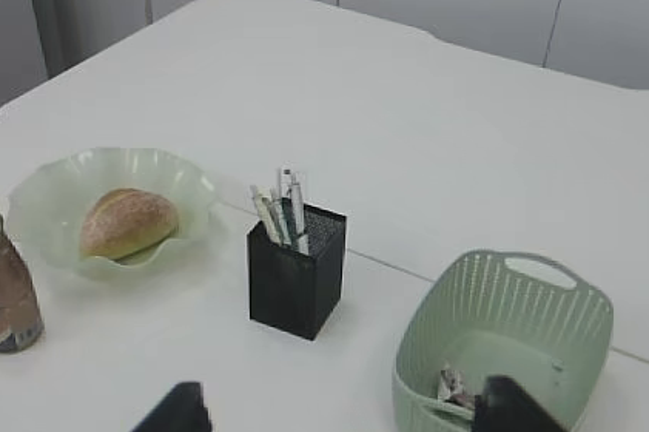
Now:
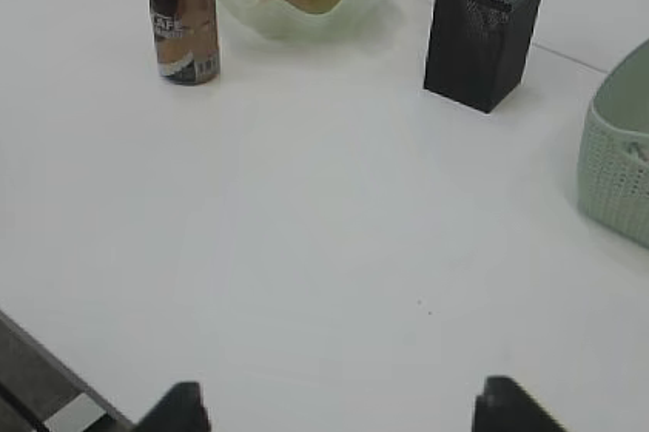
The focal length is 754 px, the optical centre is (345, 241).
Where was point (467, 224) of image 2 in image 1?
out of view
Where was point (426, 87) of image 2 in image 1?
[252, 317]
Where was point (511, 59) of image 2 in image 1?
[326, 290]
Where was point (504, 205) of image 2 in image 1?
out of view
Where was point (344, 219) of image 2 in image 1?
out of view
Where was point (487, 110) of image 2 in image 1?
[311, 337]
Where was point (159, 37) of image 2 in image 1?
out of view
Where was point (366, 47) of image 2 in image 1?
[191, 275]
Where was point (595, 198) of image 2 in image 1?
out of view
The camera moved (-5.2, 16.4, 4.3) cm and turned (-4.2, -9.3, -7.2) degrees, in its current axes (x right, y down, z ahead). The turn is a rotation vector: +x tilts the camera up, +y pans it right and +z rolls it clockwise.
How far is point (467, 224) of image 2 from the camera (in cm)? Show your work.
In image 1: out of view, so can't triangulate
Estimated depth ~ 58.7 cm
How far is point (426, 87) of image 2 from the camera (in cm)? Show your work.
In image 1: (252, 317)
Lens distortion: small
Without the rotation = (252, 317) rotated by (4.2, 9.3, 7.2) degrees = (370, 257)
Shift in y = 257 - 87 = 170 px
Pixels from centre = 257 - 241 = 16 px
Depth = (focal length * move down - pixels from centre * move ahead) / shift = (754 * 16.4 - 16 * 4.3) / 170 = (12365.6 - 68.8) / 170 = 12296.8 / 170 = 72.3 cm
